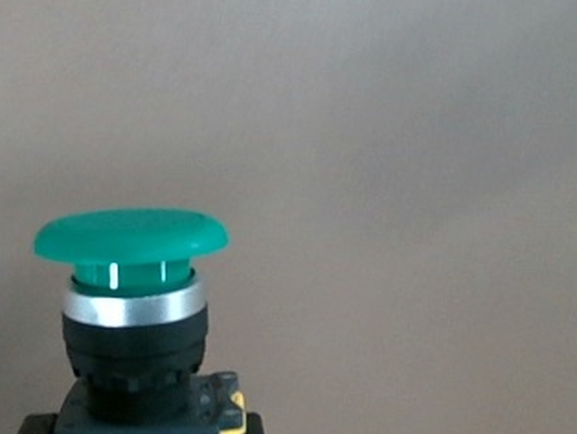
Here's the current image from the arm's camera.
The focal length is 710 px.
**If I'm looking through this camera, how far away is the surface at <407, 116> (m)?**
0.308 metres, roughly.

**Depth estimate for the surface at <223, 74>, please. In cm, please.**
The camera is 29.2 centimetres from the surface at <223, 74>.

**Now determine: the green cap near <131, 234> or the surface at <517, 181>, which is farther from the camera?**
The surface at <517, 181> is deeper.

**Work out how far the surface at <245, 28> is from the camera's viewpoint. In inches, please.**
Estimated at 11.4 inches.

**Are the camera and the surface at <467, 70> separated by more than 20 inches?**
no

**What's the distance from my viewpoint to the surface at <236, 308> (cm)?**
Roughly 31.3 centimetres.

